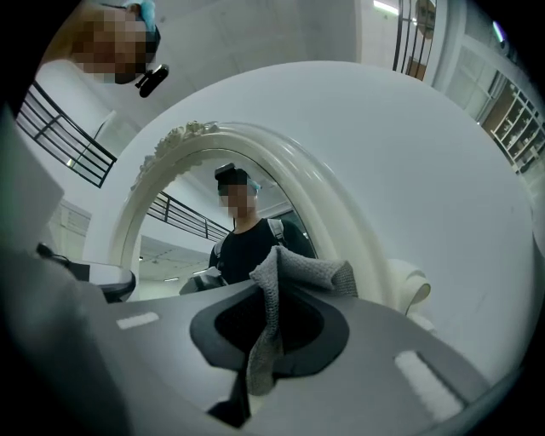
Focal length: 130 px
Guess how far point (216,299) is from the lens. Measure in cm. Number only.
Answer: 6.4
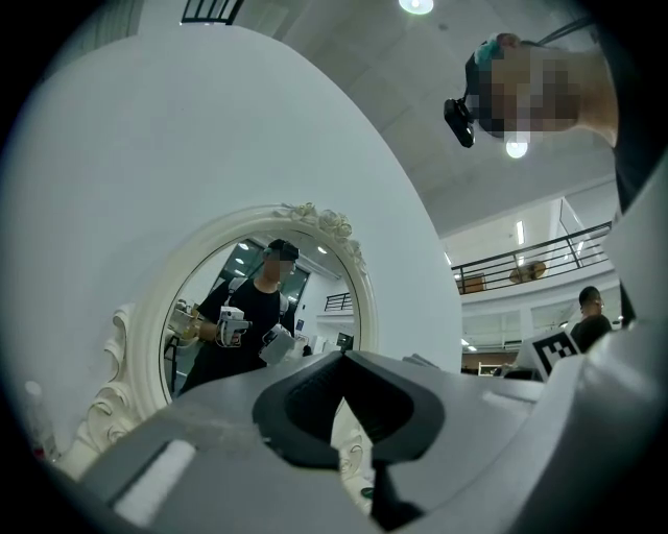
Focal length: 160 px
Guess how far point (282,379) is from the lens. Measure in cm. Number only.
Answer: 6.7
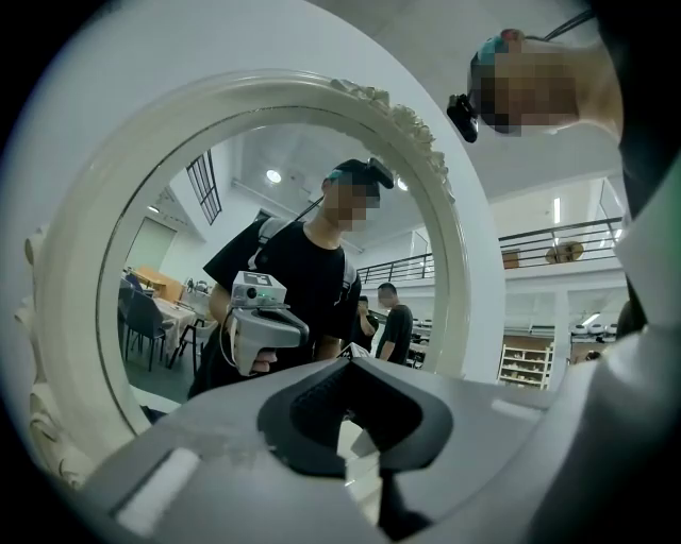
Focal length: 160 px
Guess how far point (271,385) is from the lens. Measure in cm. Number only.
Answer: 6.8
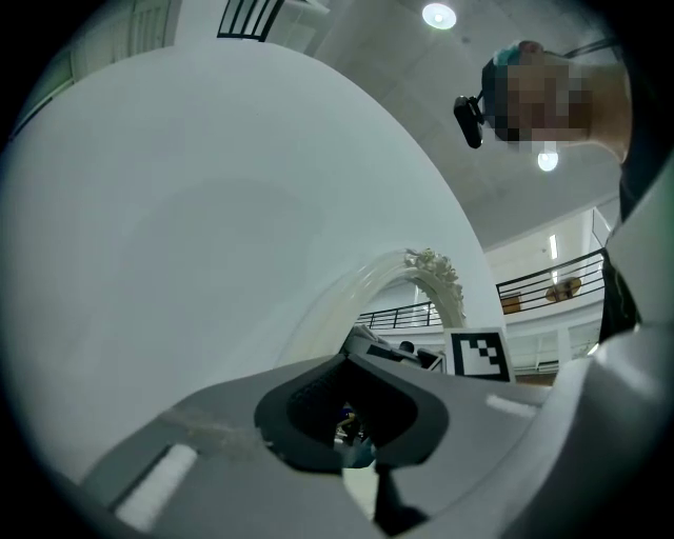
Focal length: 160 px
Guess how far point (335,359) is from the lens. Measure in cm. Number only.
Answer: 9.9
